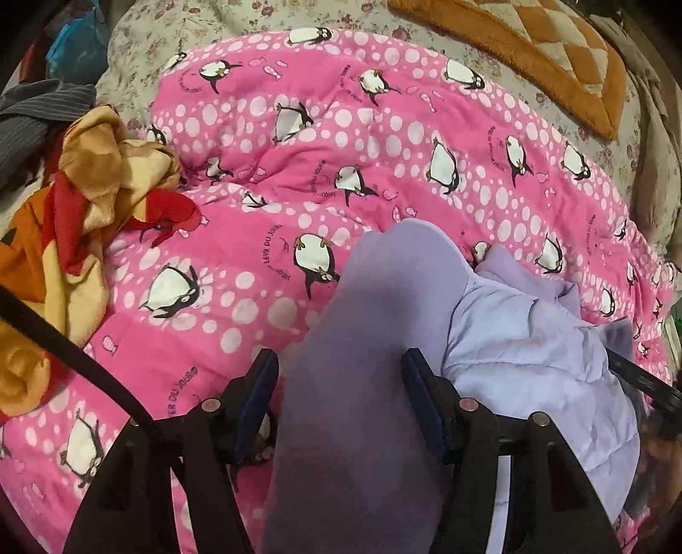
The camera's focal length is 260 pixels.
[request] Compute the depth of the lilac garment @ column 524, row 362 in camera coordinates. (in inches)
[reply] 4.8 inches.
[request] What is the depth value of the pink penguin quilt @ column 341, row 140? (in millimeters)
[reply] 221 millimeters.
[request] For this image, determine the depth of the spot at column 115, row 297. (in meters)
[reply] 0.140 meters.
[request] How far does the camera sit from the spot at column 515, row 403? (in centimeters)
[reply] 10.2 centimeters.
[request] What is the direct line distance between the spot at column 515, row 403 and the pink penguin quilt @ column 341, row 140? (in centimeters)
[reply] 24.6 centimeters.
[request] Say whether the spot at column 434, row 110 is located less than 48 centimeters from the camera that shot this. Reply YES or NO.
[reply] YES.
